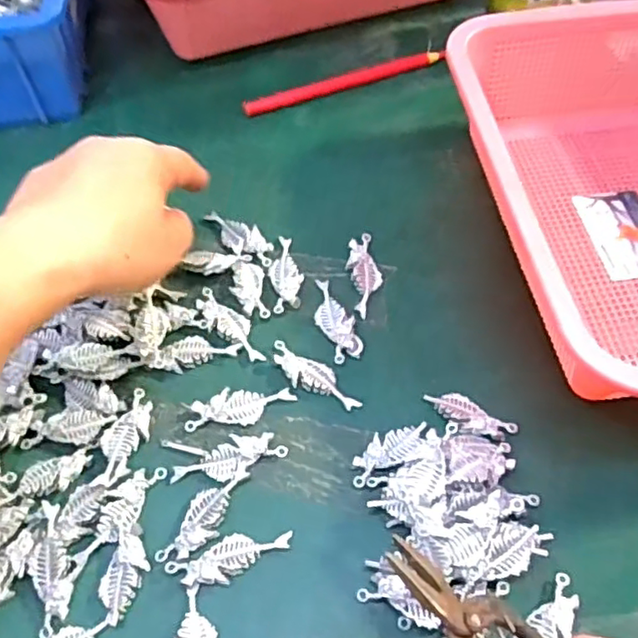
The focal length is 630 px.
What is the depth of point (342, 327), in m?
0.361
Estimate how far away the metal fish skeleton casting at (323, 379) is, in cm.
34.4
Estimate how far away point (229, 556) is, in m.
0.292
